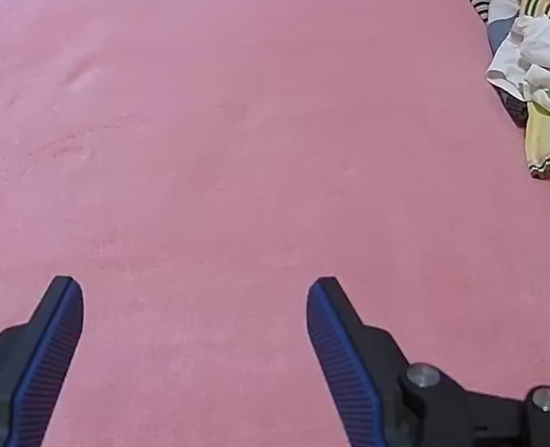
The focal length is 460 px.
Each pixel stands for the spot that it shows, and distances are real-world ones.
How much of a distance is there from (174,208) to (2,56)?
400 mm

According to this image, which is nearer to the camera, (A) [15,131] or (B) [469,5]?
(A) [15,131]

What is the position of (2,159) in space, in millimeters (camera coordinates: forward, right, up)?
(536, -364, 80)

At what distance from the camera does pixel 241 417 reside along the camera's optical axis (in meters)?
0.450

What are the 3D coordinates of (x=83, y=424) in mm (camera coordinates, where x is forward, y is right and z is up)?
(415, -187, -215)

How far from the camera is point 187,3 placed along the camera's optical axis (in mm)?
708

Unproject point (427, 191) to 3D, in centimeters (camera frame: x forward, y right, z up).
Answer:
(61.9, 21.4, 4.0)

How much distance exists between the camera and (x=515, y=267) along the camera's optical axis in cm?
58.6

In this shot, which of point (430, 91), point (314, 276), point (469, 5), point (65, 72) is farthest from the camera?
point (469, 5)

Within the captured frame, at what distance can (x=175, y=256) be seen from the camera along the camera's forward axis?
520mm

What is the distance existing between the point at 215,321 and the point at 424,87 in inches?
19.53

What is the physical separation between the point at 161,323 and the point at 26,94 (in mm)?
398

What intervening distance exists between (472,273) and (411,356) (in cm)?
14.6

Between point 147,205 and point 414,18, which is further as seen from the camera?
point 414,18

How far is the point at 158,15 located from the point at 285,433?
2.124ft

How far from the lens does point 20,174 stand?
1.747 ft

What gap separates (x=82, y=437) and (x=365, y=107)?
57.3 cm

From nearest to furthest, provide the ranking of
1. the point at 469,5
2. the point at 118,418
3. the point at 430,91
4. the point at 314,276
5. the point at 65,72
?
the point at 118,418, the point at 314,276, the point at 65,72, the point at 430,91, the point at 469,5

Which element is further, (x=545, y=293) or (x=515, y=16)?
(x=515, y=16)

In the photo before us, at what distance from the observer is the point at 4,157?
53.8 cm

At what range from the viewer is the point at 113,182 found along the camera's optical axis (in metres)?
0.548

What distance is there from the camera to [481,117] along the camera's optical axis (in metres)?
0.703

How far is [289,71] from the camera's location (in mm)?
671
